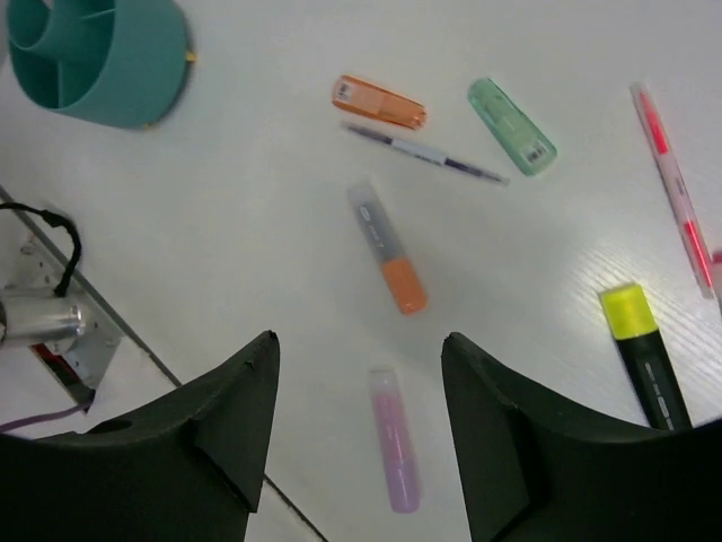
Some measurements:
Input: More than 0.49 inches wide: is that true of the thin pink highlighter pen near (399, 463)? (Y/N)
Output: Y.
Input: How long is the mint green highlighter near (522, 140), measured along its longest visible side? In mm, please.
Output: That's around 88 millimetres.
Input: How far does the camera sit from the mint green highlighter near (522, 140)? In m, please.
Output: About 0.322 metres.
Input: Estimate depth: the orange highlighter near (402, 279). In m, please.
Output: 0.360 metres, roughly.
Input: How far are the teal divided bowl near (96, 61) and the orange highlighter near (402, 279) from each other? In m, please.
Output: About 0.345 metres.
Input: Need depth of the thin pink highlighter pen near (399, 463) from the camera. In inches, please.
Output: It's roughly 14.6 inches from the lens.
